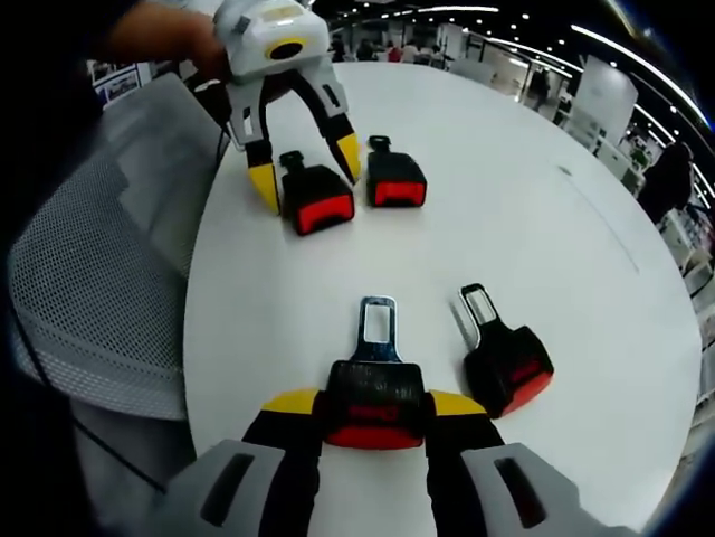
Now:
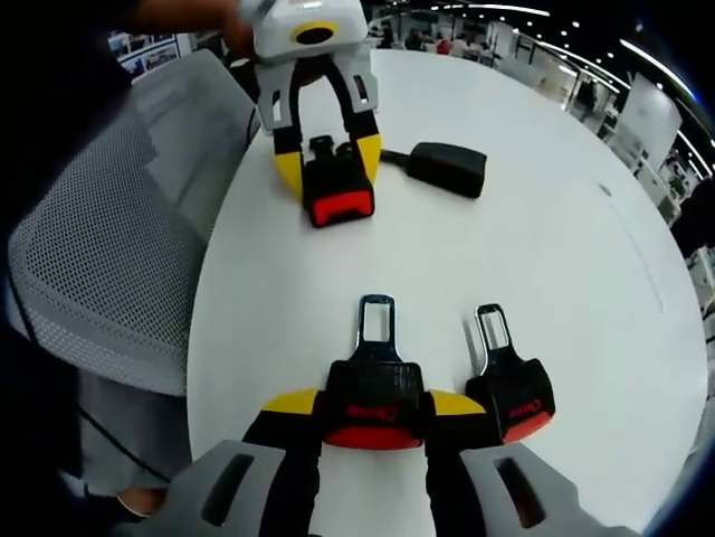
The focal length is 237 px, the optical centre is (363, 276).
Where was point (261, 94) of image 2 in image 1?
[233, 111]
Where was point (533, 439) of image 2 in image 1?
[537, 402]
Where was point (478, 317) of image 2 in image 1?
[463, 297]
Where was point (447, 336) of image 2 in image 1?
[438, 320]
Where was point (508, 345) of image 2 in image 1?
[496, 318]
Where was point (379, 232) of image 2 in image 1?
[361, 234]
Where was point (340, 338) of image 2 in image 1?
[335, 336]
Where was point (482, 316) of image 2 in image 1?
[466, 295]
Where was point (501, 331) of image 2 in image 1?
[486, 307]
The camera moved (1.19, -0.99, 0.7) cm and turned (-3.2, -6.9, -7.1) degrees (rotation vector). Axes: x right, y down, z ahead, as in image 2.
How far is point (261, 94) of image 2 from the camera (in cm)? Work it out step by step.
In image 1: (233, 111)
Lens distortion: too large to triangulate
Estimated depth ~ 13.7 cm
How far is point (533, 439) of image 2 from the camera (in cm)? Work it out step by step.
In image 1: (537, 402)
Lens distortion: too large to triangulate
Estimated depth ~ 10.4 cm
